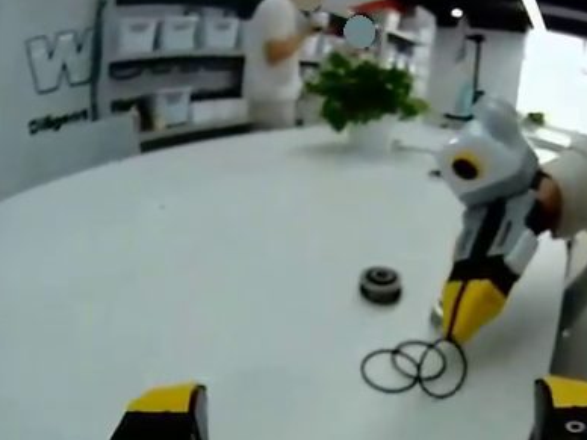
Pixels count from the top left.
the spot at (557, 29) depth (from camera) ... 315 centimeters.
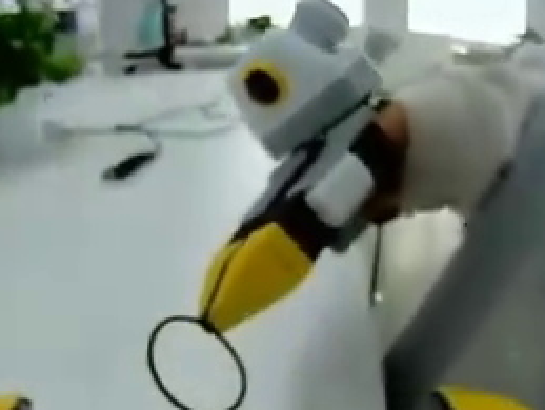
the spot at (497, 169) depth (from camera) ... 26 centimeters.
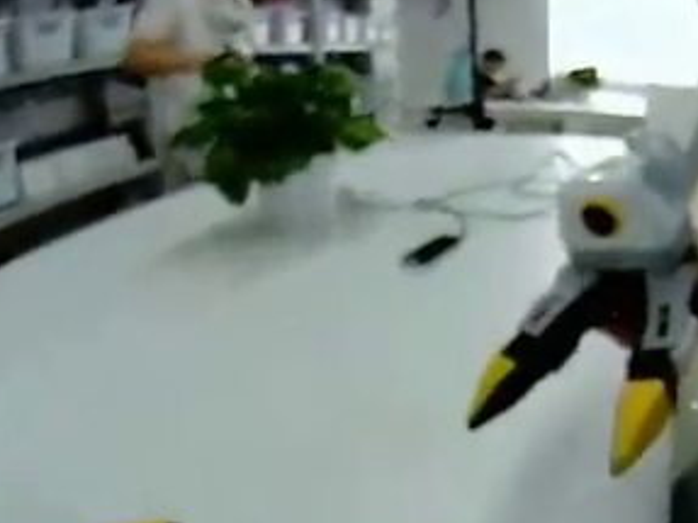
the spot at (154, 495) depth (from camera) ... 33 centimeters.
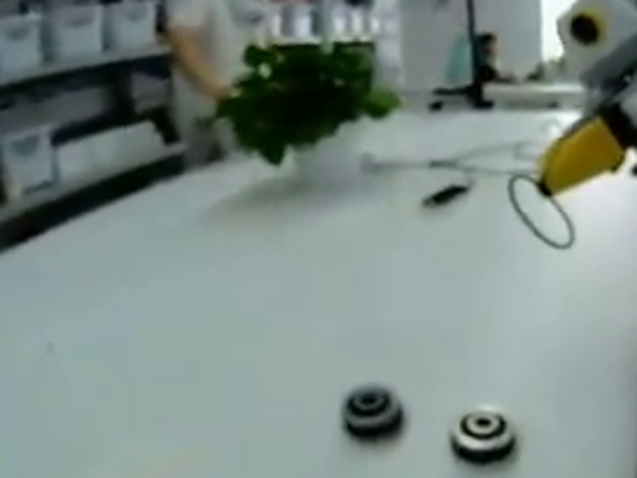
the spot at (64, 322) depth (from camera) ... 58 centimeters.
